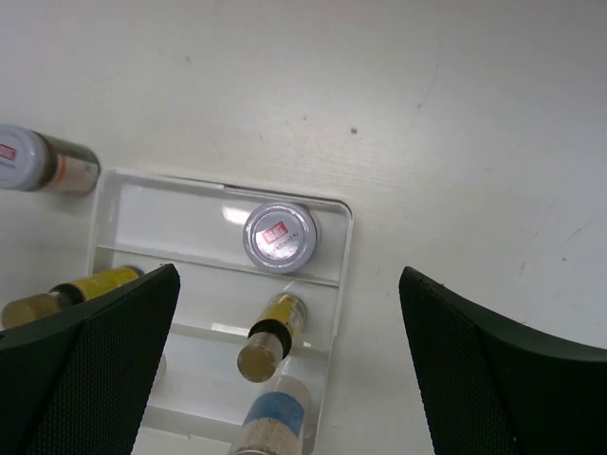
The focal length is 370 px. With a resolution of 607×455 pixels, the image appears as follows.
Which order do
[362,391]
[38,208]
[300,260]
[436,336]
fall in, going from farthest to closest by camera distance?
[38,208]
[362,391]
[300,260]
[436,336]

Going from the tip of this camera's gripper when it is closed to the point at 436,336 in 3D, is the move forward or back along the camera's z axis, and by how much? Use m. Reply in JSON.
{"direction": "back", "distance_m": 0.041}

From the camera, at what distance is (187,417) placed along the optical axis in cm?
41.9

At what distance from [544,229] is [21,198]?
595 millimetres

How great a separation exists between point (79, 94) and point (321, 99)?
0.942ft

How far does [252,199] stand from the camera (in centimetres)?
40.7

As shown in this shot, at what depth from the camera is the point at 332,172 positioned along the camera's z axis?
40.4cm

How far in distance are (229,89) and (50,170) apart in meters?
0.200

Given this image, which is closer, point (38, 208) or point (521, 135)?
point (521, 135)

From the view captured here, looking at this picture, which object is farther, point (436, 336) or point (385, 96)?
point (385, 96)

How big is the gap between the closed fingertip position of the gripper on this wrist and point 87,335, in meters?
0.077

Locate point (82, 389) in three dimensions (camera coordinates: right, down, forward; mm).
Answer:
(-52, 36, 85)

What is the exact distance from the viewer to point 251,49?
411 mm

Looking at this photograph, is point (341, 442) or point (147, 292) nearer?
point (147, 292)

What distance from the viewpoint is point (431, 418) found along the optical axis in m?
0.112

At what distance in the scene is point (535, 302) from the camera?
38.2cm

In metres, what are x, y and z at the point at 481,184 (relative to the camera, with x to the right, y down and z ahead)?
(0.186, -0.051, 0.387)

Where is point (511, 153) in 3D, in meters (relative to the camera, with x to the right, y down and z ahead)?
(0.216, -0.083, 0.383)

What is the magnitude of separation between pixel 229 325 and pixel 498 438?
364 mm

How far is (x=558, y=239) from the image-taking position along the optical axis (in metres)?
0.379

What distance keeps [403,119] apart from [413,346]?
0.317m

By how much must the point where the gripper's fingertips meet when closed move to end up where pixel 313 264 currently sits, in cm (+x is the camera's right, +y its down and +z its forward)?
(1.7, 1.8, 25.3)

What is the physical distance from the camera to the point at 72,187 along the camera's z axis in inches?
15.77

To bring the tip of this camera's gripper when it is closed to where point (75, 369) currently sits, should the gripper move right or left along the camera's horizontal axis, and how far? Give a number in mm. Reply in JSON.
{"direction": "left", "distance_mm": 45}

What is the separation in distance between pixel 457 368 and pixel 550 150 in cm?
37.7

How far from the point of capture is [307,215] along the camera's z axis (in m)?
0.309

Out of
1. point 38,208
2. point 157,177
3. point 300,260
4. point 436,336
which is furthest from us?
point 38,208
